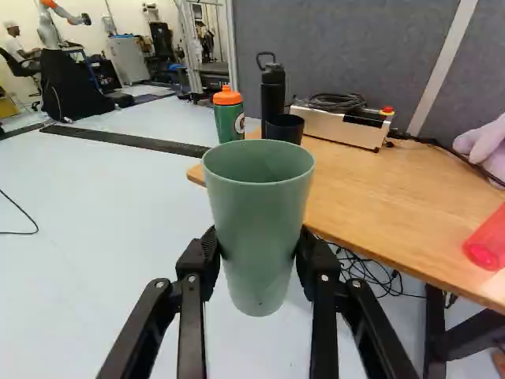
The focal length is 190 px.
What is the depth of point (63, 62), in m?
2.674
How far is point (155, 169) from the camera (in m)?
1.822
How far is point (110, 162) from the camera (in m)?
1.943
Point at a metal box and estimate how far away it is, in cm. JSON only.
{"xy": [339, 127], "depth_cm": 65.4}
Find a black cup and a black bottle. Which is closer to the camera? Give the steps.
Black cup: at (284, 129), depth ≈ 38.6 cm
Black bottle: at (272, 88), depth ≈ 52.8 cm
Compare the depths: 38.6 < 52.8
Closer: black cup
